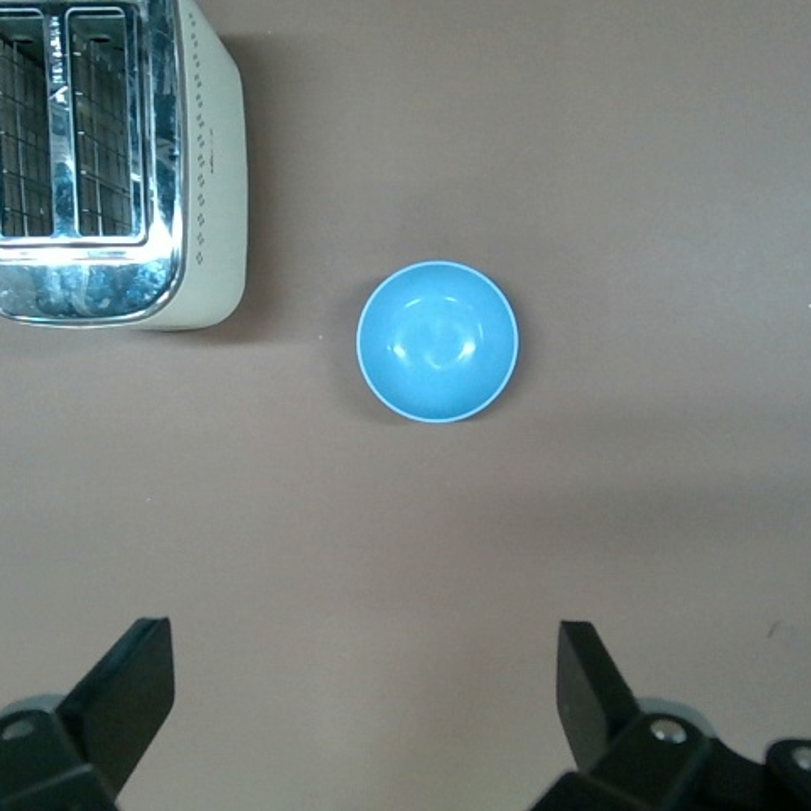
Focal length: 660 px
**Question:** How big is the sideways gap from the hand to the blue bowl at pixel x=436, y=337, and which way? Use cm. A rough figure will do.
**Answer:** 4 cm right.

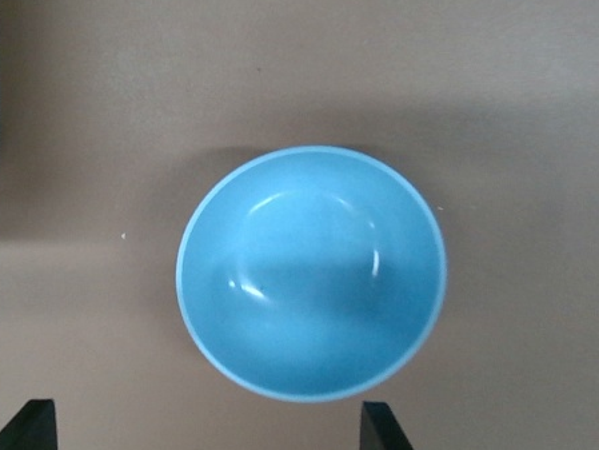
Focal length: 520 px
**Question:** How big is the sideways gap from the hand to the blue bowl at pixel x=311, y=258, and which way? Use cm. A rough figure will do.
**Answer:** 5 cm right.

